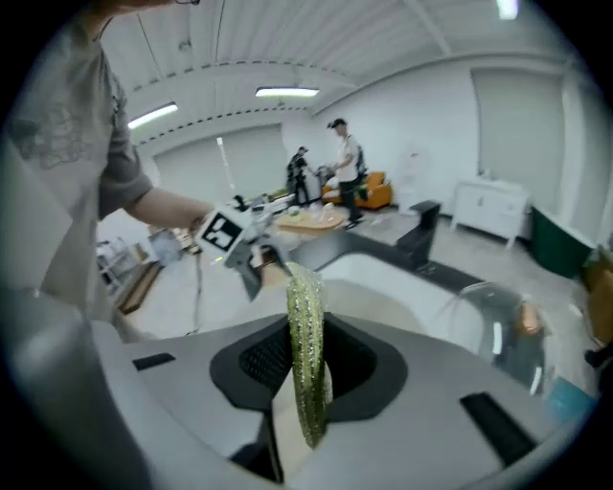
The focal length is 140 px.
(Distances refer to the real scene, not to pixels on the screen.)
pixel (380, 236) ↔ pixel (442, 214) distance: 4.9 feet
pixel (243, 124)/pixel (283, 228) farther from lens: pixel (243, 124)
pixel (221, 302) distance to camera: 5.1 feet
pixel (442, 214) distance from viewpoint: 7.1 feet
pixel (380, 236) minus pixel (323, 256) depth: 5.1 feet
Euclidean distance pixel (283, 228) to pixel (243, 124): 11.4 feet
